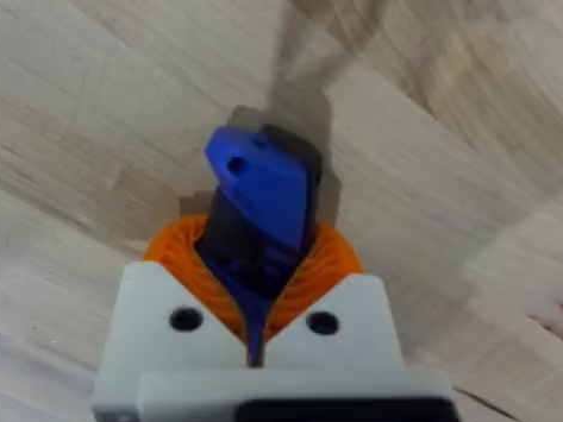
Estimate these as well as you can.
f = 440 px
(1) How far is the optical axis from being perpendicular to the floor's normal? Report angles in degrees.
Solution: 59 deg
